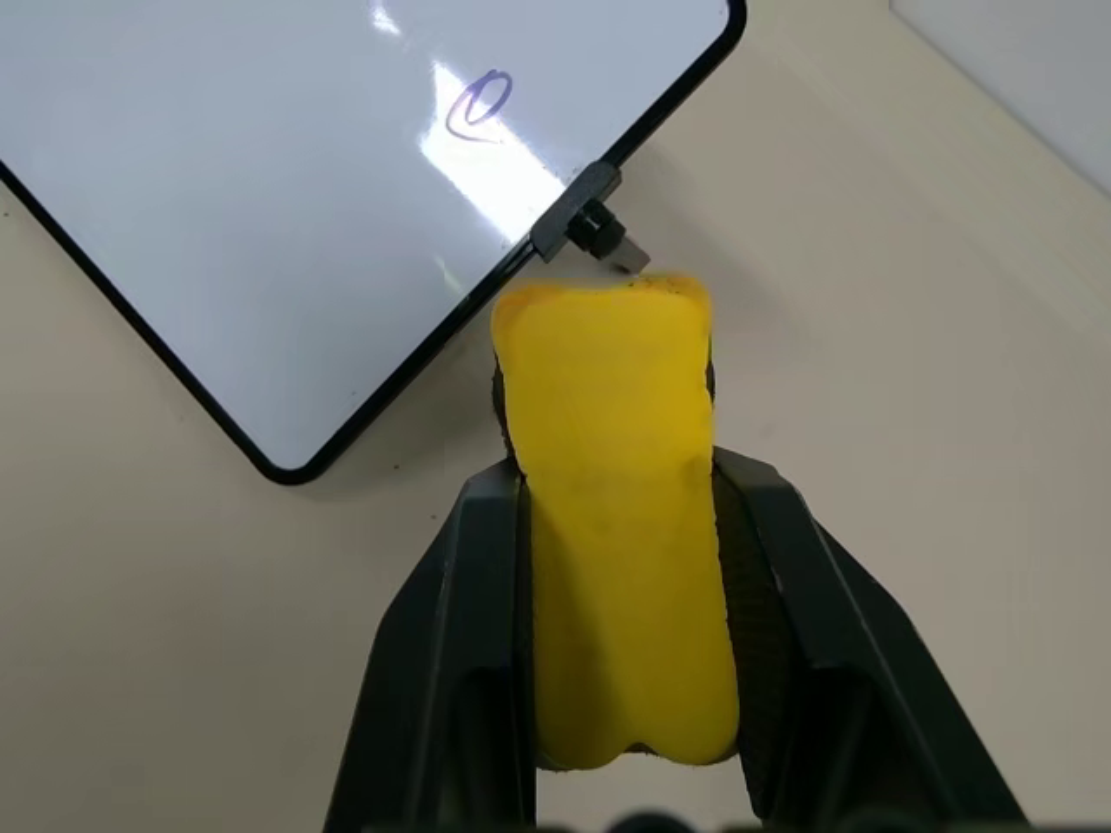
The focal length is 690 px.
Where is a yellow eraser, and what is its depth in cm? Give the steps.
Pixel: (617, 434)
Endpoints: (598, 286), (632, 748)
Size in the image = sqrt((632 - 598)^2 + (748 - 286)^2) = 463 px
True size ≈ 5.8 cm
Depth = focal length * true size / size in the image = 690 * 5.8 / 463 = 8.6 cm
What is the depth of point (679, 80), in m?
0.194
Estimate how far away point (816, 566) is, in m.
0.068
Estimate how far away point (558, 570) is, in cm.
8.1
